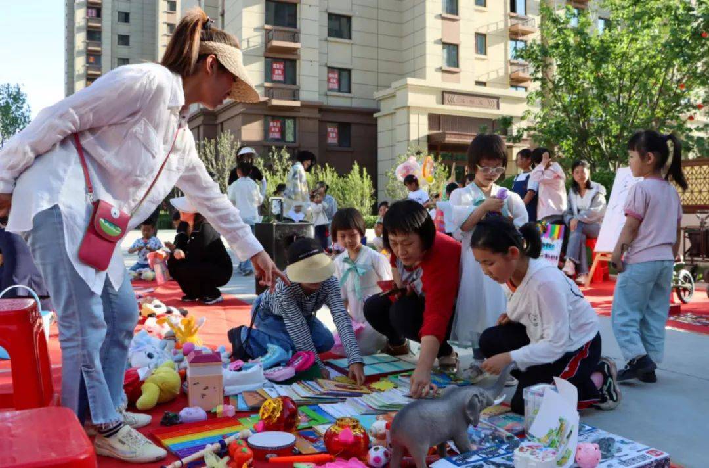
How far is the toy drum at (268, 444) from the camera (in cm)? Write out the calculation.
Endpoints: (250, 448), (296, 437)
Real size ≈ 15.8 cm
Size in pixels = √((296 − 250)² + (448 − 437)²) = 47 px
Focal length ≈ 590 px
Depth = focal length × real size / size in pixels = 590 × 15.8 / 47 = 198.3 cm
